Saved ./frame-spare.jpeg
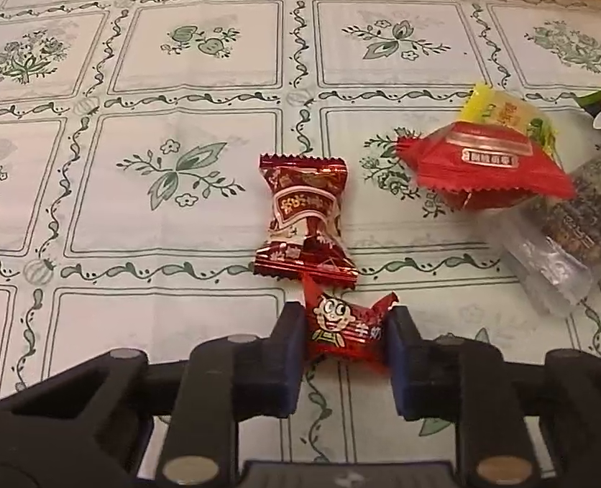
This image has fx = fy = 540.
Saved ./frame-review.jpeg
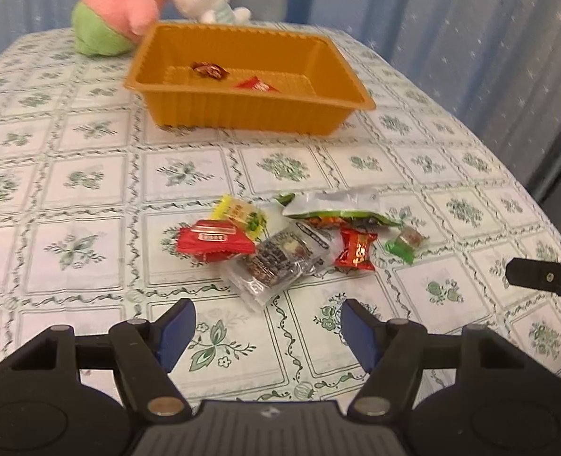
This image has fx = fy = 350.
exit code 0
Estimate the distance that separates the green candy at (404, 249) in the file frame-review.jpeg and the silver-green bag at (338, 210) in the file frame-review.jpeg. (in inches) 2.8 inches.
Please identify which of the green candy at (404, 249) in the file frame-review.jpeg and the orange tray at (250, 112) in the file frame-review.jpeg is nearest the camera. The green candy.
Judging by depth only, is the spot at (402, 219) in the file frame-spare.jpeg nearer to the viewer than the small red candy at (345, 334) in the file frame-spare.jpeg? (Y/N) N.
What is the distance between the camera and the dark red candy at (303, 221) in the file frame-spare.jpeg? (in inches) 7.0 inches.
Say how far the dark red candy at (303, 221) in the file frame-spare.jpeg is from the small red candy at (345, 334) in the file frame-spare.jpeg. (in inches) 1.8 inches.
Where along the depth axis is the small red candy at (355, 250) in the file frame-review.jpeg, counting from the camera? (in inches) 11.0 inches.
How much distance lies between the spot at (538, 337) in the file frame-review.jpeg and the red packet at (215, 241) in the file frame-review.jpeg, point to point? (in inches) 12.3 inches.
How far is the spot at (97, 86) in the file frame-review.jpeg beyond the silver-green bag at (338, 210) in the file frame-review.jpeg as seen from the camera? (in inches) 4.3 inches.
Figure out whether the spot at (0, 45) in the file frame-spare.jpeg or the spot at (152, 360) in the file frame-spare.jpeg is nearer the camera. The spot at (152, 360) in the file frame-spare.jpeg.
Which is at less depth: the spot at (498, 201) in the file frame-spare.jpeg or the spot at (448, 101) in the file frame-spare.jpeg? The spot at (498, 201) in the file frame-spare.jpeg.
